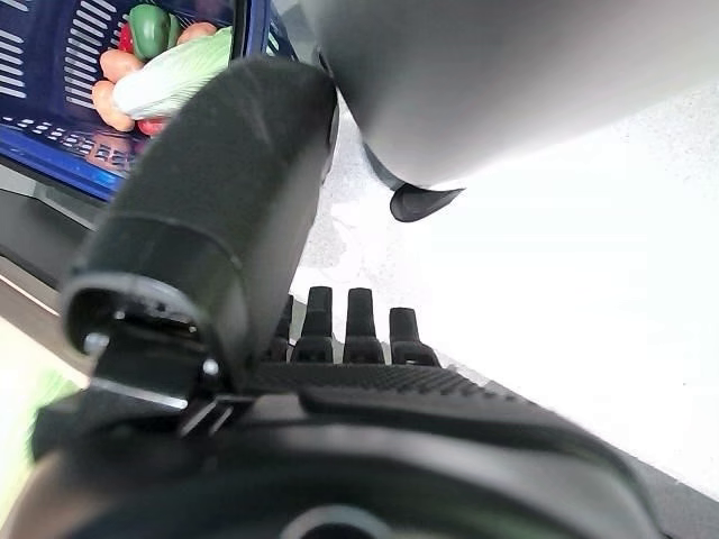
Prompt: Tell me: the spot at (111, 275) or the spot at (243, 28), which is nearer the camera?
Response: the spot at (111, 275)

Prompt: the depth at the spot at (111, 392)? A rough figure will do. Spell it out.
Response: five centimetres

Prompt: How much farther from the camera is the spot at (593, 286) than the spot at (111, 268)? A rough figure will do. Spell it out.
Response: fifty centimetres

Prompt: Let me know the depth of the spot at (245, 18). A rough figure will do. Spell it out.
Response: thirty centimetres

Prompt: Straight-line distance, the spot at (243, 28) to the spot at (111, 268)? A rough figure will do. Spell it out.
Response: thirty-four centimetres

